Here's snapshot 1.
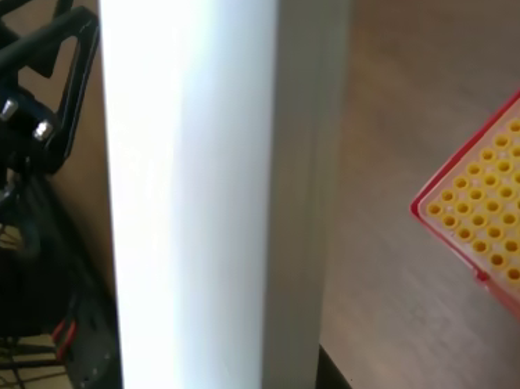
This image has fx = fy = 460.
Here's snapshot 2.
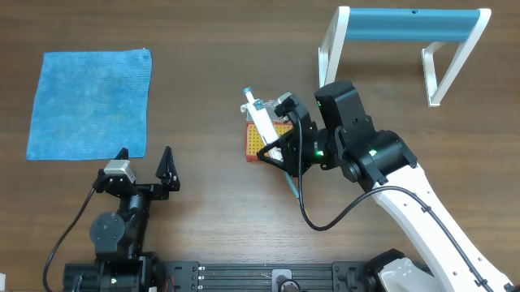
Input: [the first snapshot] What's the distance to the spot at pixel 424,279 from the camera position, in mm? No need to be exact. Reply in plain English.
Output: Around 293 mm.
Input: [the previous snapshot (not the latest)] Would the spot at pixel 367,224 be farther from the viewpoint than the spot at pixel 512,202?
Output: Yep
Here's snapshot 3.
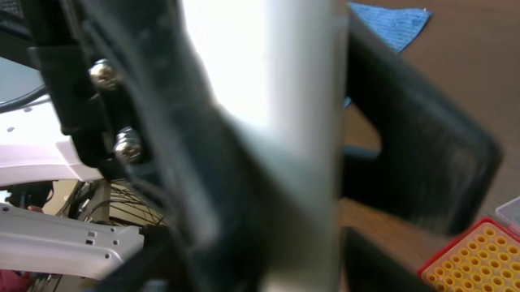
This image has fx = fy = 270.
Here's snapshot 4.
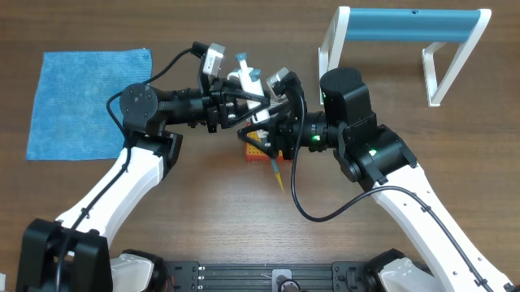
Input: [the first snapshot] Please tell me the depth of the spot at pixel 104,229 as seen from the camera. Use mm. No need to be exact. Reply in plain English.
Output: Close to 458 mm.
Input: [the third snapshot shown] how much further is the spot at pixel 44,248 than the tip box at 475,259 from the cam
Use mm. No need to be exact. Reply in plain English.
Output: 60 mm more distance.
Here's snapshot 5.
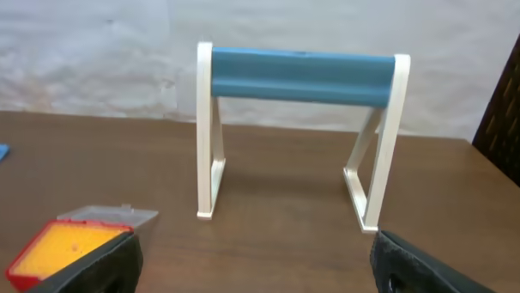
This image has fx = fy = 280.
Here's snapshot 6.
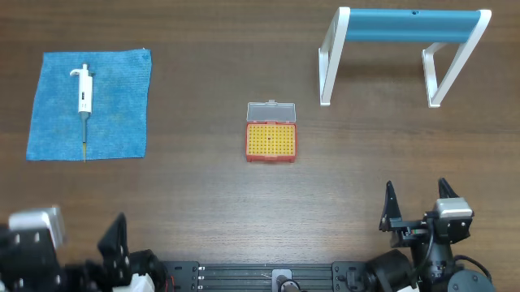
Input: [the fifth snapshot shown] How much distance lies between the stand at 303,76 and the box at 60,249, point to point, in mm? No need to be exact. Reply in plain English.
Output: 404 mm
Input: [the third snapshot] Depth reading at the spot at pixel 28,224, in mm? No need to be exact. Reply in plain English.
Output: Looks like 284 mm.
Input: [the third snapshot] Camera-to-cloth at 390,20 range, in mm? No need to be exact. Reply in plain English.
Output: 493 mm.
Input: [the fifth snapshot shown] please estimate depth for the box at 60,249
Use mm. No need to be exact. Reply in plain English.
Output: It's 359 mm away.
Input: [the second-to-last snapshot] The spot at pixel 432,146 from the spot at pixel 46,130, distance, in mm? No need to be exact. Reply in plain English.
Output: That's roughly 1003 mm.
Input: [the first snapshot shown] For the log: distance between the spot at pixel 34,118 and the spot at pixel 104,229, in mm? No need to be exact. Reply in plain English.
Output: It comes to 242 mm.
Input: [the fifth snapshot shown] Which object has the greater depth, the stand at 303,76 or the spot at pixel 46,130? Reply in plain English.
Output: the spot at pixel 46,130
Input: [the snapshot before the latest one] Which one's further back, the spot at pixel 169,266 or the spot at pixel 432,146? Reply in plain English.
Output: Probably the spot at pixel 432,146.
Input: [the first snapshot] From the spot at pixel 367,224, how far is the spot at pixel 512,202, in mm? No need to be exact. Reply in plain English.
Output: Roughly 105 mm.
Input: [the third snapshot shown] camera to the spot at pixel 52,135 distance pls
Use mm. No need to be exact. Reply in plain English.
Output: 200 mm.
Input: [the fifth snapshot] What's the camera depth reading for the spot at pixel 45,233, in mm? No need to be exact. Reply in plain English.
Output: The spot at pixel 45,233 sits about 377 mm away.
